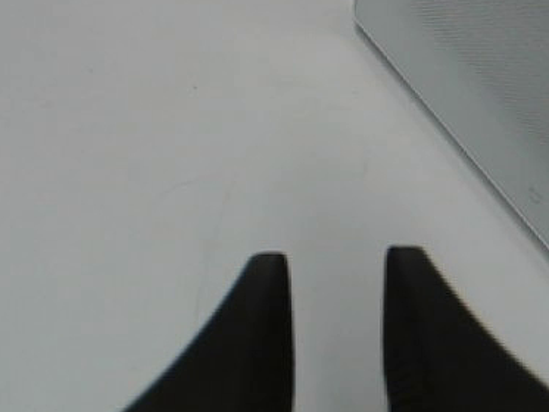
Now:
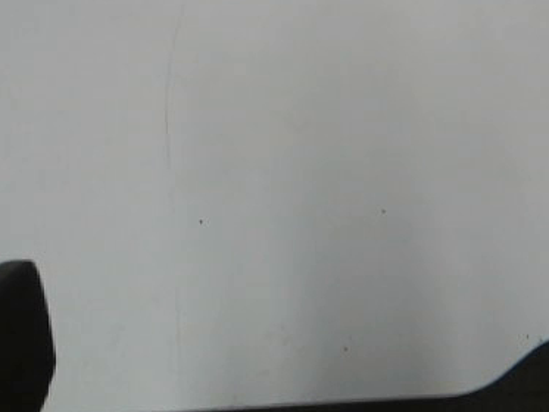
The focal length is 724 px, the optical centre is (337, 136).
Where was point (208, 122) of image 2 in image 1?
hidden
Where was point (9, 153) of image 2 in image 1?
[33, 379]
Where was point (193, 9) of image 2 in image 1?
[227, 230]
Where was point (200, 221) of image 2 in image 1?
out of view
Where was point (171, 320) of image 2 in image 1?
out of view
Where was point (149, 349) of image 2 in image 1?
out of view
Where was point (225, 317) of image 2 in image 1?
out of view
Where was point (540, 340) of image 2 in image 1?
out of view
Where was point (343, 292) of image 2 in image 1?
out of view
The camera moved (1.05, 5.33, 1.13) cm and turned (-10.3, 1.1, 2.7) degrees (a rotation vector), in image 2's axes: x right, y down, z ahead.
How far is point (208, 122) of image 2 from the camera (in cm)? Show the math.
Same point in image 1: hidden, so can't triangulate
Depth ≈ 38.5 cm
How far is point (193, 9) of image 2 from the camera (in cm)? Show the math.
Same point in image 1: (227, 230)
Lens distortion: small
With the camera's turn undone = (227, 230) rotated by (10.3, -1.1, -2.7) degrees = (215, 105)
Parallax in y = 105 - 9 = 96 px
Pixels from centre = 105 - 136 = -31 px
Depth = (focal length × move down - pixels from centre × move ahead) / parallax = (724 × 5.33 - (-31) × 1.13) / 96 = (3858.92 - (-35.03)) / 96 = 3893.95 / 96 = 40.6 cm
